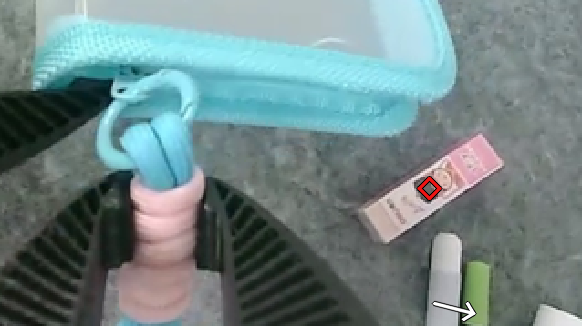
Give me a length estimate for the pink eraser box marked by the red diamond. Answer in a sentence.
It measures roughly 0.061 metres.

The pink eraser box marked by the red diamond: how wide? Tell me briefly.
Around 0.016 metres, I'd say.

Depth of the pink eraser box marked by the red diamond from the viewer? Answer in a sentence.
The pink eraser box marked by the red diamond sits about 0.242 metres away.

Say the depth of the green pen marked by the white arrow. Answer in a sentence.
I'd estimate 0.245 metres.

